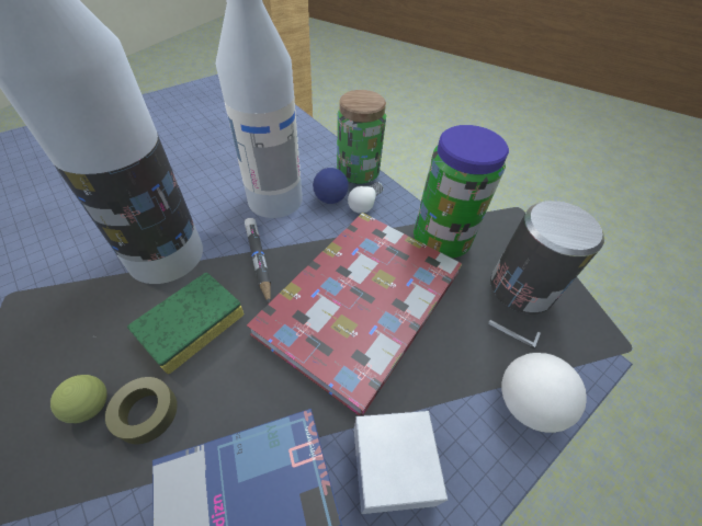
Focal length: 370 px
* **the jar near column 360, row 135 distance from lens:** 48 cm.
* **distance point column 371, row 241 to the jar near column 360, row 135:** 14 cm.
* **viewer distance to the ball near column 330, row 185:** 49 cm.
* **depth order the sponge near column 187, row 321 vs the box near column 397, row 462 - farther:** The sponge.
* **lens-to-point column 10, row 50 distance:** 24 cm.
* **closest to lens, point column 371, row 450 or point column 299, row 93:** Point column 371, row 450.
* **deeper of point column 45, row 70 and point column 371, row 241:** Point column 371, row 241.
* **point column 351, row 166 depth estimate:** 52 cm.
